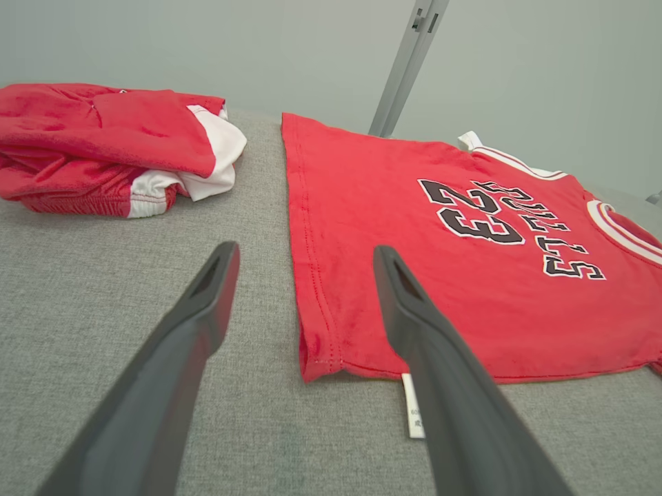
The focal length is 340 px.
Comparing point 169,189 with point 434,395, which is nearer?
point 434,395

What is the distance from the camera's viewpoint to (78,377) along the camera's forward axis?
14.0 cm

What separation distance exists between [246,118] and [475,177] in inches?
10.77

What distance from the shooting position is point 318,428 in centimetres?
16.1

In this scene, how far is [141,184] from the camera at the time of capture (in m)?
0.20

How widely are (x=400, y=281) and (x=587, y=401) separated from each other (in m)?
0.21

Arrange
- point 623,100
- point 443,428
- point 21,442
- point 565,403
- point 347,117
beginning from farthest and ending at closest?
point 623,100 > point 347,117 > point 565,403 > point 21,442 > point 443,428

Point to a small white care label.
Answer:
(413, 412)

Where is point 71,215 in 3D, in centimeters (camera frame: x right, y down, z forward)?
(-16.5, -2.0, 19.4)

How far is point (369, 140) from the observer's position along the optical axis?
0.40m

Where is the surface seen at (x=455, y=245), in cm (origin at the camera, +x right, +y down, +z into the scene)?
(9.9, -0.2, 28.1)

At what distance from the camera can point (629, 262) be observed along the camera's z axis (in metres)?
0.35

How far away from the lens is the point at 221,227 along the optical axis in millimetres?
224

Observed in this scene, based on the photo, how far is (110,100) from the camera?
257 millimetres

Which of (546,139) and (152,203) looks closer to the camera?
(152,203)

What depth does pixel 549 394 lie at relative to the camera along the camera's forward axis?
0.21 m

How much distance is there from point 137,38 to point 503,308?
2.290 feet

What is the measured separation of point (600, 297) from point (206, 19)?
2.219ft
